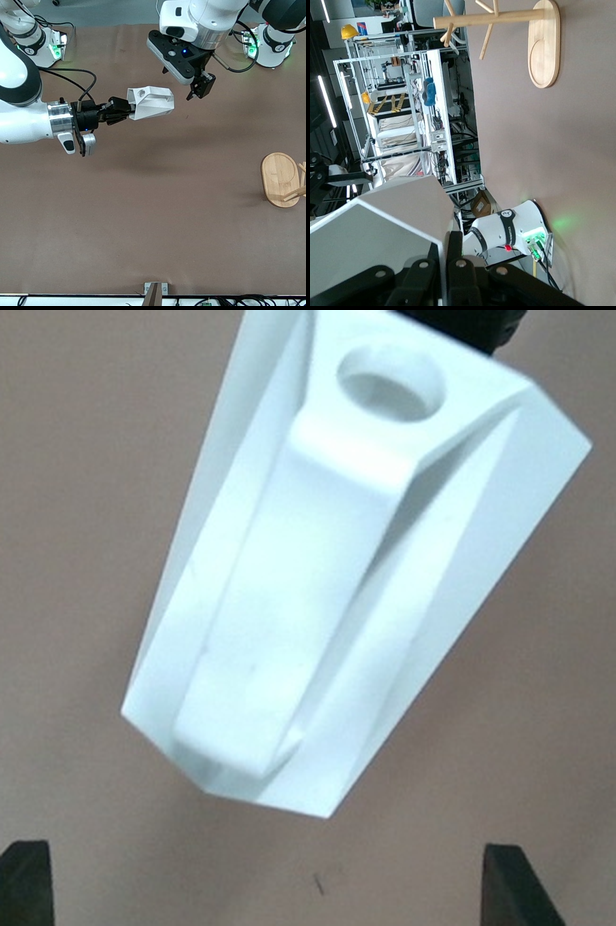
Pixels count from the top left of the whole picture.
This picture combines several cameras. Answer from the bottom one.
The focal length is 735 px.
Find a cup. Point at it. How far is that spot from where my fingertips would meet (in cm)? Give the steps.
Where the fingertips would meet: pixel (266, 887), depth ≈ 16.4 cm
Cup: pixel (344, 547), depth ≈ 19.4 cm
Forward = object depth − fingertip depth = 19.4 − 16.4 = 3.0 cm
Right of the fingertips ≈ 1.9 cm
Down from the fingertips ≈ -7.9 cm
Straight-line distance = √(forward² + right² + down²) = √(3.0² + 1.9² + (-7.9)²) = 8.7 cm
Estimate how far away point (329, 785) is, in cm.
23.7
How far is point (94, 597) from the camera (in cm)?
58.5
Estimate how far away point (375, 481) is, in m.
0.185
